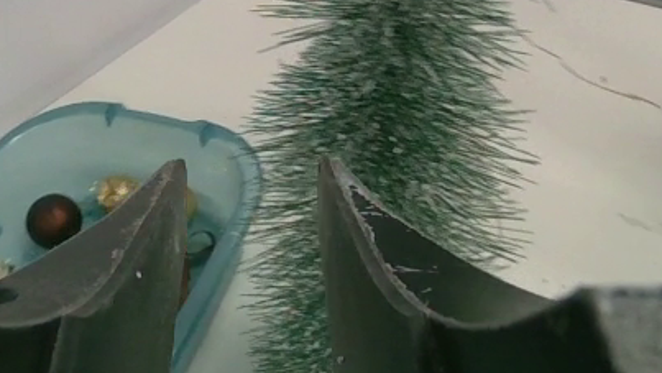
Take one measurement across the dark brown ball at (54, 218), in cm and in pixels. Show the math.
True size ≈ 4.6 cm
Edge pixels: (28, 234), (76, 205)
Apparent size = √((76 − 28)² + (234 − 205)²) = 56 px
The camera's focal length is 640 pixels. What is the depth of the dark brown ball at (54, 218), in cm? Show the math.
Depth = focal length × true size / apparent size = 640 × 4.6 / 56 = 52.6 cm
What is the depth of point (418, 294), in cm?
7.5
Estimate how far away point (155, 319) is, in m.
0.105
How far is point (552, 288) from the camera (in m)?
0.469
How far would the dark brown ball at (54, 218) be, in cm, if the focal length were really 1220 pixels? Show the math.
Depth = focal length × true size / apparent size = 1220 × 4.6 / 56 = 100.2 cm
